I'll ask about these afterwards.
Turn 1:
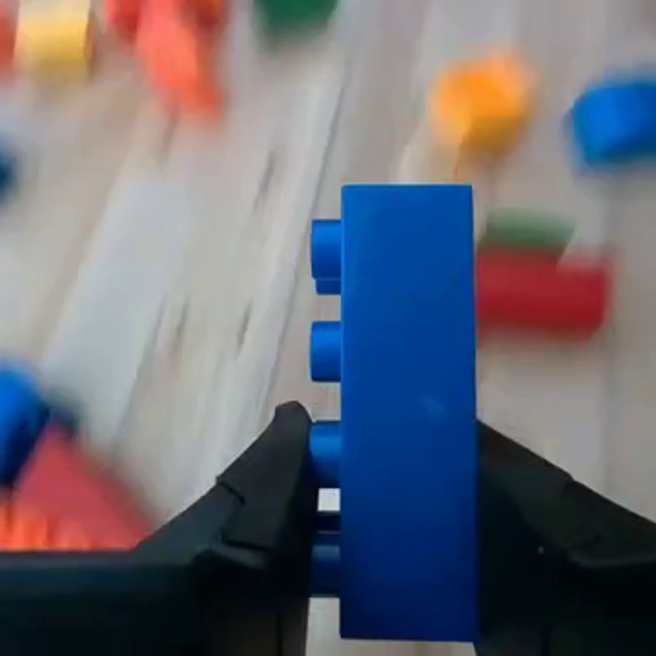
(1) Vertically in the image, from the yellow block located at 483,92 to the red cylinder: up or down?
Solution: Down
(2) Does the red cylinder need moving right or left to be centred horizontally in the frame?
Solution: Left
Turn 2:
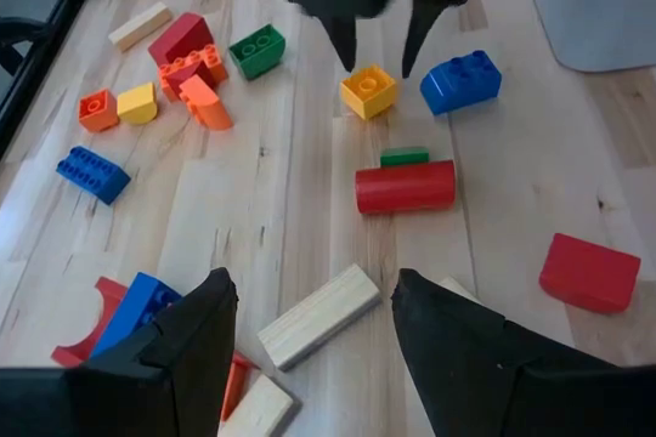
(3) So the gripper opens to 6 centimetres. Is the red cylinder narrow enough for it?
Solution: Yes
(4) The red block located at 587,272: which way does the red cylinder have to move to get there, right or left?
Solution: Right
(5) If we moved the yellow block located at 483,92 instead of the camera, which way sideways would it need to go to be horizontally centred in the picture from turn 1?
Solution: Left
